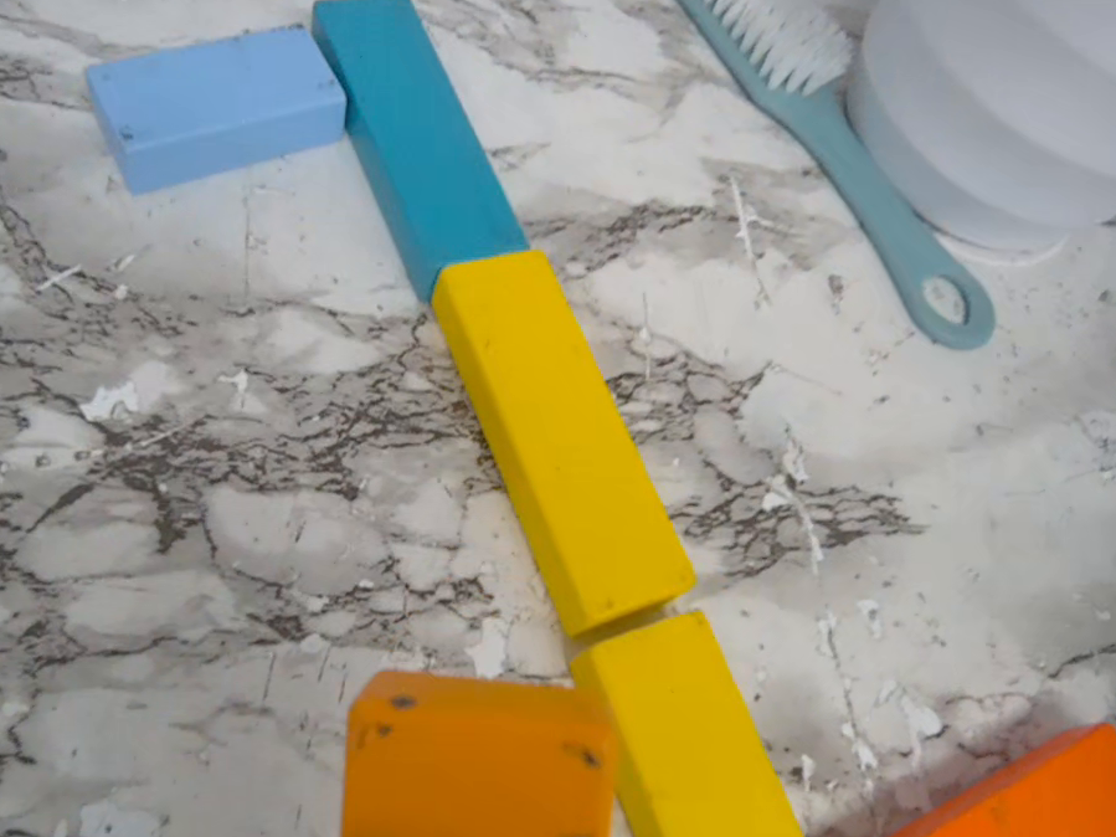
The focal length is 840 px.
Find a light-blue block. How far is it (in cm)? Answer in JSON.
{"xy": [231, 103], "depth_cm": 21.5}
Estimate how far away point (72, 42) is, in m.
0.232
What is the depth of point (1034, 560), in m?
0.231
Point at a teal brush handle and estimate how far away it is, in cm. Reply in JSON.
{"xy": [919, 263], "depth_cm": 26.3}
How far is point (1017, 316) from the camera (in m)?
0.268
